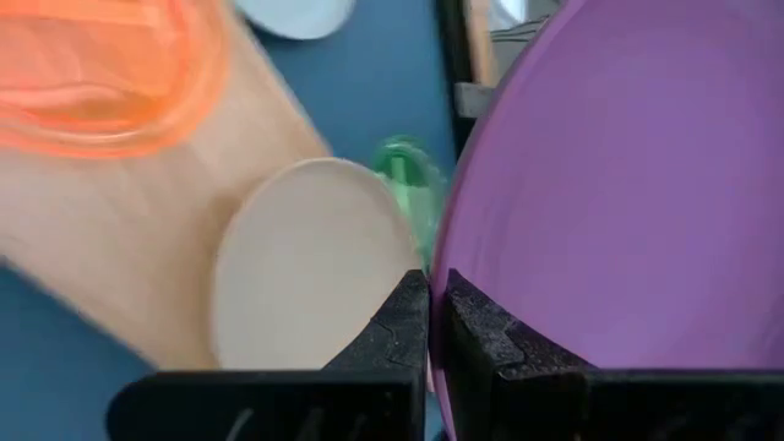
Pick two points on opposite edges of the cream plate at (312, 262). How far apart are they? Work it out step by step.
True span ≈ 17.2 cm
Edge pixels: (218, 359), (381, 180)
Span in pixels = √((381 − 218)² + (359 − 180)²) = 242 px
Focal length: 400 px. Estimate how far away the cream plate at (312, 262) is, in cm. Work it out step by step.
Distance from the camera = focal length × true span / span in pixels = 400 × 17.2 / 242 = 28.4 cm
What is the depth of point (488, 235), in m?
0.114
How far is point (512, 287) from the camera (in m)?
0.120
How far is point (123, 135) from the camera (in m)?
0.210
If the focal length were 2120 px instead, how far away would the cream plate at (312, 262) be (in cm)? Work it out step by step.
Distance from the camera = focal length × true span / span in pixels = 2120 × 17.2 / 242 = 150.7 cm
